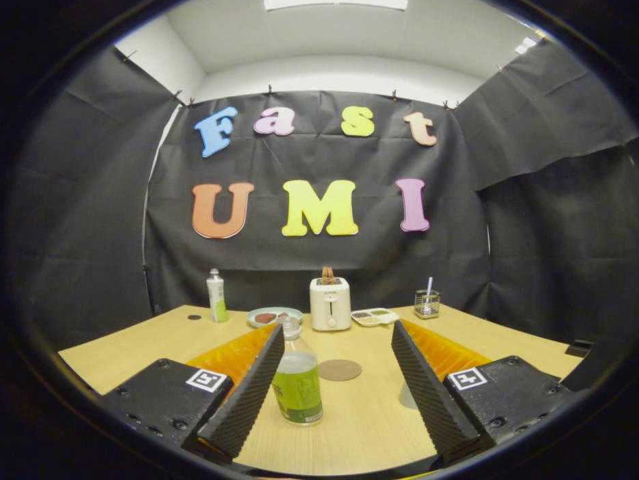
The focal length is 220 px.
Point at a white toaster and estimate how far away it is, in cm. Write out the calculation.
Position in the image: (330, 303)
Edge pixels: (311, 305), (350, 302)
Span in pixels = sqrt((350 - 311)^2 + (305 - 302)^2) = 39 px
True span ≈ 11.6 cm
Depth = focal length * true span / span in pixels = 220 * 11.6 / 39 = 65.4 cm
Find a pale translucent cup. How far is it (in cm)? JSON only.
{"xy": [406, 396], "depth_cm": 23.5}
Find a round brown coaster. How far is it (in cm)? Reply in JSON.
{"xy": [340, 369], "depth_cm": 36.5}
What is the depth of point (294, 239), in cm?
92.0
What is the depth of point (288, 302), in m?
0.865
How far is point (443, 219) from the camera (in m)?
1.033
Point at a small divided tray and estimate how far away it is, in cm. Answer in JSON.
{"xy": [374, 317], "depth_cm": 69.3}
